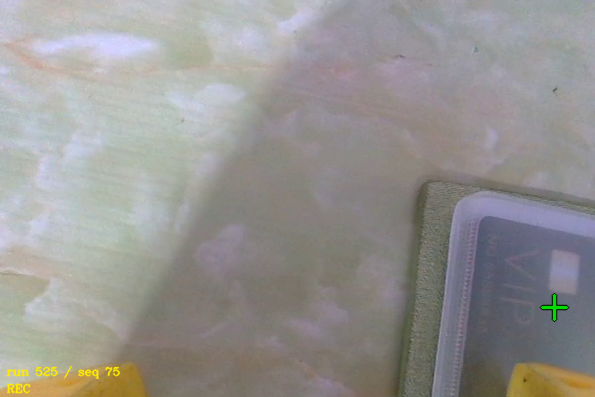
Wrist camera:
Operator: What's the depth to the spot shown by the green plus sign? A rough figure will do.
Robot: 11 centimeters
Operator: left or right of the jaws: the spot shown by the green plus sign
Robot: right
